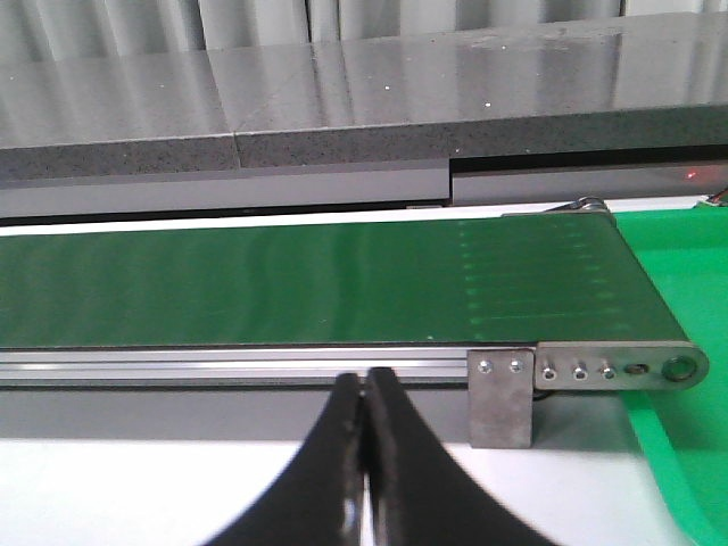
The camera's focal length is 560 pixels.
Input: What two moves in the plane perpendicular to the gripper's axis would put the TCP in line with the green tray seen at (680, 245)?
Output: right 26.3 centimetres / down 7.9 centimetres
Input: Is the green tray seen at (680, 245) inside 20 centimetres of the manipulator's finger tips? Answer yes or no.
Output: no
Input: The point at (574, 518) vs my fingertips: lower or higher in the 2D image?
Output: lower
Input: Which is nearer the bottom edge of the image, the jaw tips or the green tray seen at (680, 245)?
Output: the jaw tips
